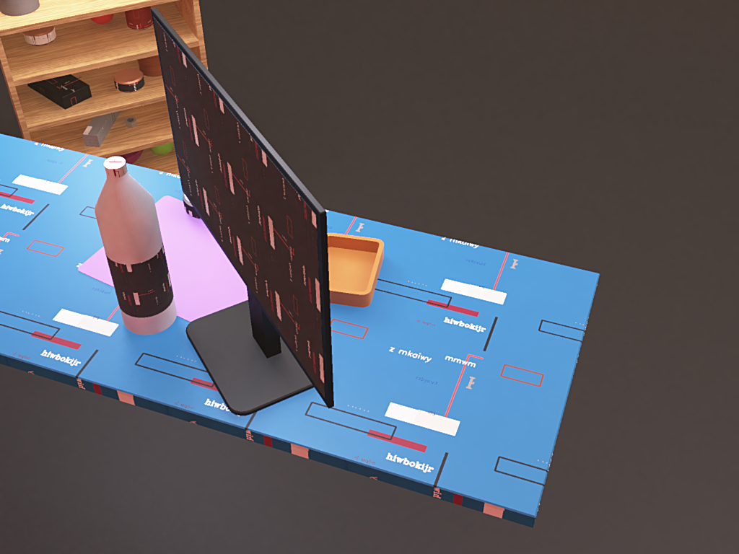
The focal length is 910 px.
Which is nearer in depth, the bottle at column 135, row 251 or the tray at column 353, row 268?
Answer: The bottle
Which of these two is further from the camera: the monitor at column 254, row 240, the spot at column 69, row 175?
Answer: The spot at column 69, row 175
In this picture, how far from the camera is the spot at column 193, row 59?
Answer: 1.19 m
Give me the range from the camera to the spot at column 203, row 316.
Answer: 1.50 m
Quick one: the spot at column 268, row 450 or the spot at column 198, row 223, which is farther out from the camera?
Answer: The spot at column 268, row 450
In the actual world, the bottle at column 135, row 251 is how far from the tray at column 353, row 268?
Answer: 0.40 m
